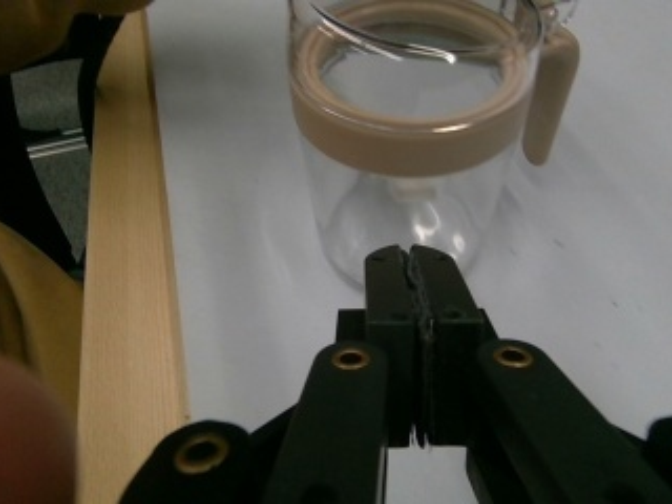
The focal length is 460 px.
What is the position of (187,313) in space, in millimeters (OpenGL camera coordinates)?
(-63, -27, -201)

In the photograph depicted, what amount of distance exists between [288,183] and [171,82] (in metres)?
0.122

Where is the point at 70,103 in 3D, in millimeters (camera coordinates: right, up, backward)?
(-722, 404, -1289)

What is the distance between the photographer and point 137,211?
257mm

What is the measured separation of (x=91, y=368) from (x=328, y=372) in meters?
0.173

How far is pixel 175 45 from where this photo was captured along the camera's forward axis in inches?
12.76

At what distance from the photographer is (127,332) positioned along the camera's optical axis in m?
0.211

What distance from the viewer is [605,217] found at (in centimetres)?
21.4

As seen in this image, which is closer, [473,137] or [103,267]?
[473,137]

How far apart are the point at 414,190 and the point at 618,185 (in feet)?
0.487

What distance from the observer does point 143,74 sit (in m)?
0.326

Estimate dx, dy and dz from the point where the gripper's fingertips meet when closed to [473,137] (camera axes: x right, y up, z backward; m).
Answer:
(0.022, 0.038, -0.012)

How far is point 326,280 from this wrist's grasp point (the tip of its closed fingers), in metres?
0.096

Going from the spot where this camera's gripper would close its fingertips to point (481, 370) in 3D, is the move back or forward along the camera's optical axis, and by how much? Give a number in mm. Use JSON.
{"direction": "back", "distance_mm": 46}

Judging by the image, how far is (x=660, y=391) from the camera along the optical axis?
16.5 centimetres

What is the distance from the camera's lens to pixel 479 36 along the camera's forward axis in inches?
5.96

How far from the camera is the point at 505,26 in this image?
14.8 cm

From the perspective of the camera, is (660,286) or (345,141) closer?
(345,141)

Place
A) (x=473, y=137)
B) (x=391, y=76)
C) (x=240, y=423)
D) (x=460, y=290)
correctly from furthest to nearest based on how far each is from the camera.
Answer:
(x=240, y=423) > (x=391, y=76) > (x=473, y=137) > (x=460, y=290)

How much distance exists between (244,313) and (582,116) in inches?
8.59

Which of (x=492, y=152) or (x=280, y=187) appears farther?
(x=280, y=187)

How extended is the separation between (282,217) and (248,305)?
50mm

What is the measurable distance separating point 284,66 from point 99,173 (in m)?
0.132

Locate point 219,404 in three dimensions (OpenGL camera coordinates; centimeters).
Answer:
(-4.4, -5.8, -17.8)

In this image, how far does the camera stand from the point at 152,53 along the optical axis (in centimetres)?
32.0

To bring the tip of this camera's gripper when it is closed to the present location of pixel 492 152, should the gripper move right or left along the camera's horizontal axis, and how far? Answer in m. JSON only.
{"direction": "right", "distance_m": 0.030}

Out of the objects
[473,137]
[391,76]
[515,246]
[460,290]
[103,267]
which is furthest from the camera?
[103,267]
